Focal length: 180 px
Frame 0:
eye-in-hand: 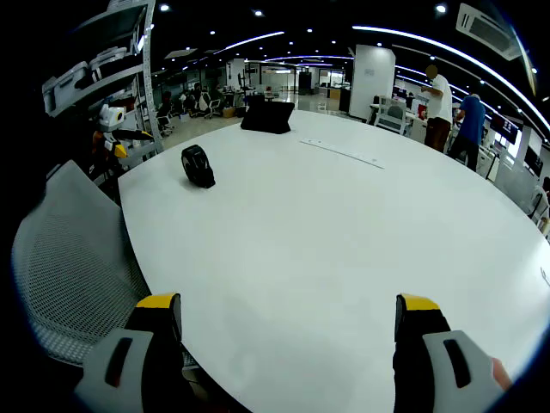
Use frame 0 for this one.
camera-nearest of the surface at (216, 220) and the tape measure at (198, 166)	The surface at (216, 220)
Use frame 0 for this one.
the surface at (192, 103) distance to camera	4.54m
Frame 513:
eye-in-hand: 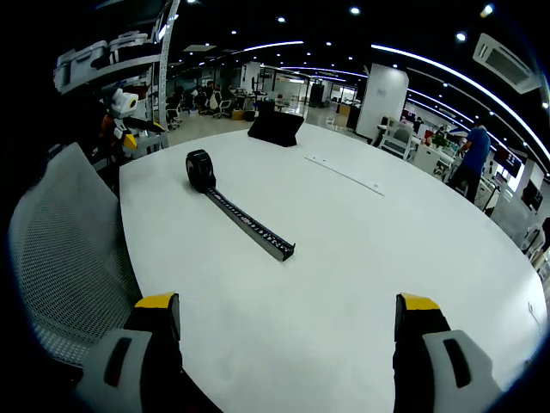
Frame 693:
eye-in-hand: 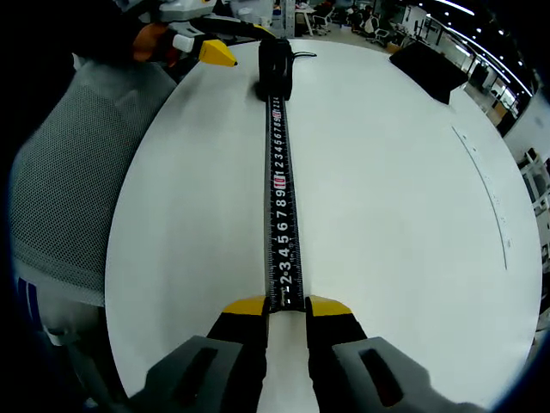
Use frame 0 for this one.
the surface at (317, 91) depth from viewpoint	5.40m
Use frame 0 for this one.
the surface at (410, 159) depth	0.56m
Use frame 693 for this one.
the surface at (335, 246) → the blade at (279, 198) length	0.06m
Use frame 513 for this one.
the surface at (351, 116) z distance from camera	5.10m
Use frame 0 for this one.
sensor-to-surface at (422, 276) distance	0.21m
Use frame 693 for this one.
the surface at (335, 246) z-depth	0.14m
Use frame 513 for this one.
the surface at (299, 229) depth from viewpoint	0.33m
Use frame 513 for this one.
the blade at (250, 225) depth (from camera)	0.31m
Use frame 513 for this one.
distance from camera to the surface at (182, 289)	0.21m
